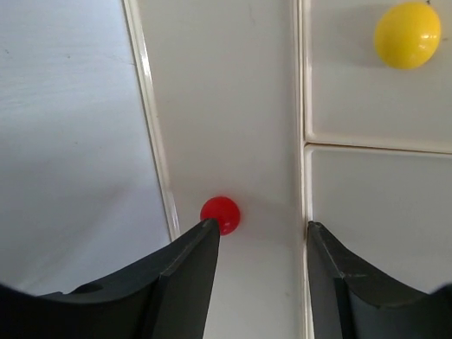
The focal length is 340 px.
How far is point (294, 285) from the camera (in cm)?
17.2
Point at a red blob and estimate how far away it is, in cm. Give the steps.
Pixel: (222, 208)
Edge pixels: (206, 202), (238, 225)
Size in the image = √((238 − 206)² + (225 − 202)²) = 39 px
Actual size ≈ 1.9 cm
Distance from the camera = focal length × actual size / size in the image = 340 × 1.9 / 39 = 16.6 cm
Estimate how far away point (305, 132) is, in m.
0.136
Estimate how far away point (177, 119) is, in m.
0.162
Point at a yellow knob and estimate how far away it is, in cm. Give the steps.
Pixel: (408, 28)
Edge pixels: (374, 35), (440, 35)
Size in the image = 440 − 374 = 66 px
Actual size ≈ 1.9 cm
Distance from the camera = focal length × actual size / size in the image = 340 × 1.9 / 66 = 9.8 cm
